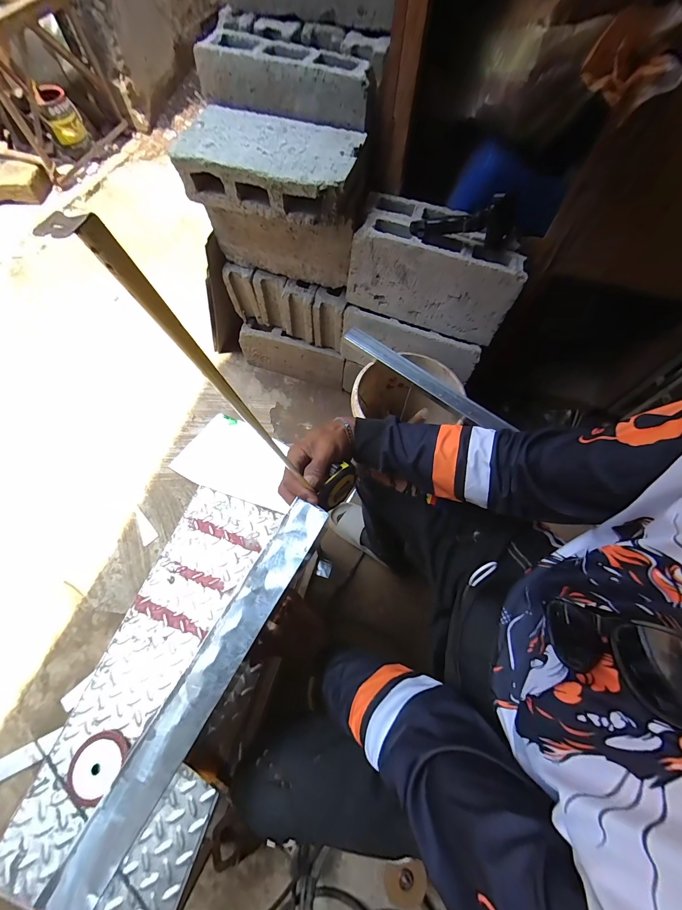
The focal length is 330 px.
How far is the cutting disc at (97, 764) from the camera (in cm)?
54.8
